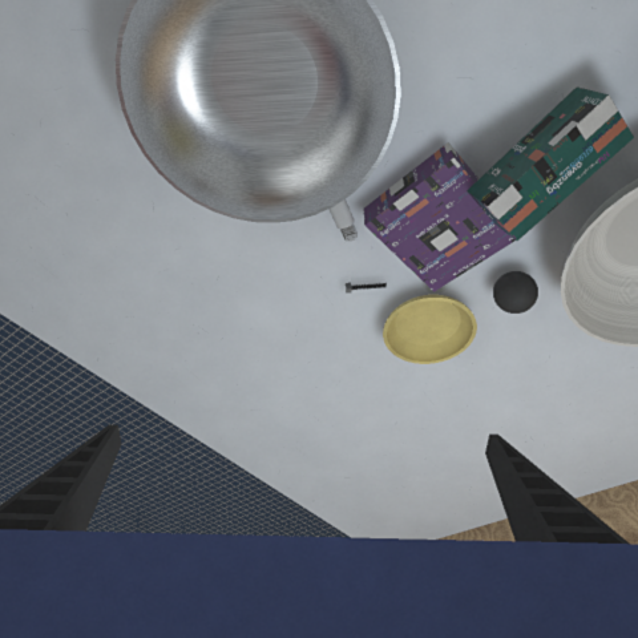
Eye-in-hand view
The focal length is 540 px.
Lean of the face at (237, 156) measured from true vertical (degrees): 62
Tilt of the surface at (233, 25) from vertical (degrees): 87
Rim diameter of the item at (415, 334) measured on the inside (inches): 3.3
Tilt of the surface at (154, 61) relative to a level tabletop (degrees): 42
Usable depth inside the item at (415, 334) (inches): 0.6
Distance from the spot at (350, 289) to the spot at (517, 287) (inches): 6.0
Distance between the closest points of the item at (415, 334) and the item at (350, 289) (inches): 0.9
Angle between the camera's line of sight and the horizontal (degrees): 47
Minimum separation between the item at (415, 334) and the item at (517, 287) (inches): 0.9
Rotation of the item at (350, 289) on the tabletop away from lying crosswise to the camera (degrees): 6
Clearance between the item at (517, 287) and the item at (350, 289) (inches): 3.9
